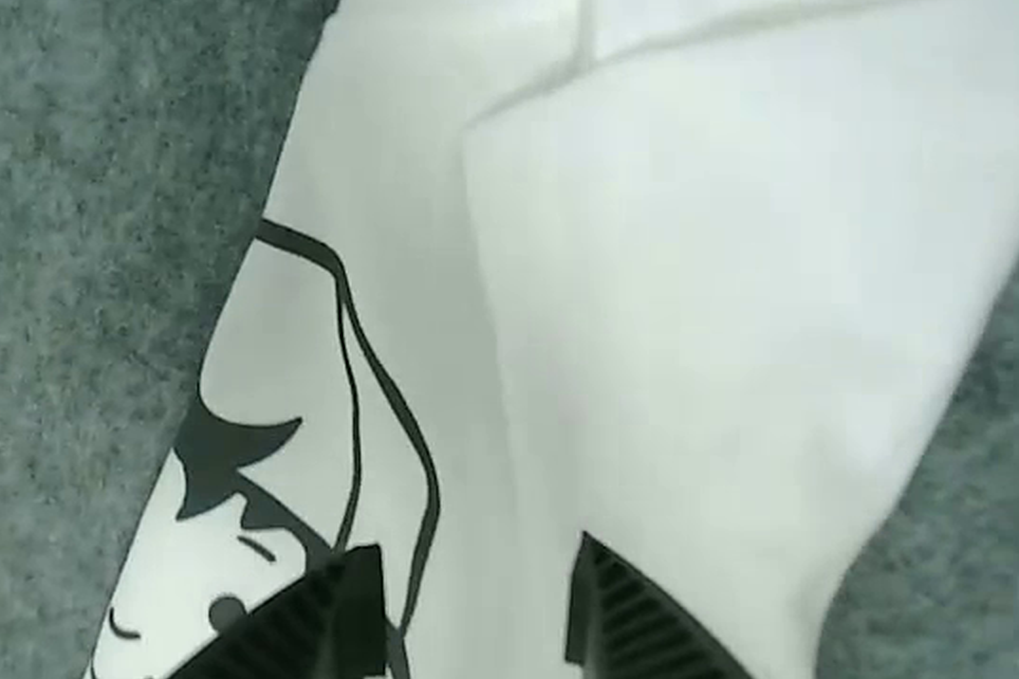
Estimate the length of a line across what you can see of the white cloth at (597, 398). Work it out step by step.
True size ≈ 13.3 cm
Edge pixels: (243, 266), (888, 507)
Size in the image = sqrt((888 - 243)^2 + (507 - 266)^2) = 689 px
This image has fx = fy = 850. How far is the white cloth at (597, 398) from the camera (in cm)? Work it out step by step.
Depth = focal length * true size / size in the image = 850 * 13.3 / 689 = 16.4 cm
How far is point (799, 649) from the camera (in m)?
0.161
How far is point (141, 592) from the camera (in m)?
0.195
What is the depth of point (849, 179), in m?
0.147
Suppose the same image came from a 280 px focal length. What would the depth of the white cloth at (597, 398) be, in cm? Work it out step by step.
Depth = focal length * true size / size in the image = 280 * 13.3 / 689 = 5.4 cm
